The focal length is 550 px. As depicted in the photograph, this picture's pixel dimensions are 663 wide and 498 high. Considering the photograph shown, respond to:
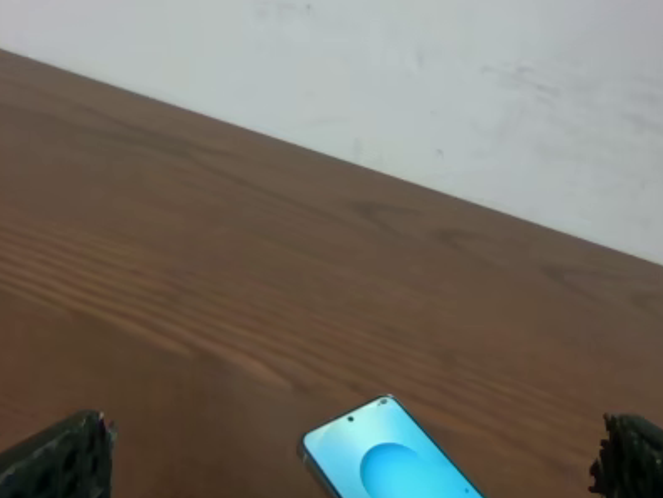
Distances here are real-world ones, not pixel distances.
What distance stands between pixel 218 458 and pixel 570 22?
19.36 inches

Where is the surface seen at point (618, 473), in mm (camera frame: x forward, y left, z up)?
(86, -47, -37)

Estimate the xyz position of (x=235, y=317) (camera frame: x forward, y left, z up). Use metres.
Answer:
(0.358, 0.062, -0.045)

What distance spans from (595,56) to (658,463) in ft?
1.774

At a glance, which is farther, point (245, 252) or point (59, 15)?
point (59, 15)

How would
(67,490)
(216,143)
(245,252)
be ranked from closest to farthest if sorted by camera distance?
(67,490) → (245,252) → (216,143)

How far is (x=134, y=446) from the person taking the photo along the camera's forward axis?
0.872ft

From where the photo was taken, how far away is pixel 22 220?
0.385 metres

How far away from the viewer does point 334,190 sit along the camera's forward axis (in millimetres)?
548

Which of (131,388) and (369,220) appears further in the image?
(369,220)

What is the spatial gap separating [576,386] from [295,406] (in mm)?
215

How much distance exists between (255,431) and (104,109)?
410 mm

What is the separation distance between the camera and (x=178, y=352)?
32.2 centimetres

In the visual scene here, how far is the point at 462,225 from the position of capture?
0.558 m

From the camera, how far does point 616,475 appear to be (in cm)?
8.7

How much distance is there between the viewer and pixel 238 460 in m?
0.273

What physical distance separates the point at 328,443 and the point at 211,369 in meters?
0.082

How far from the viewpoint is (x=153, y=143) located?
0.533 metres

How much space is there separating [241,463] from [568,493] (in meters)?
0.188

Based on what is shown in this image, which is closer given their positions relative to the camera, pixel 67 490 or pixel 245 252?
pixel 67 490

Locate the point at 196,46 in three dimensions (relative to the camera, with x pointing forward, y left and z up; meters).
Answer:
(0.585, 0.143, 0.215)

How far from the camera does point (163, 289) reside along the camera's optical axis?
1.195ft

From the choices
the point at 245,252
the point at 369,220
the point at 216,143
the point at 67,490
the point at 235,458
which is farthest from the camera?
the point at 216,143
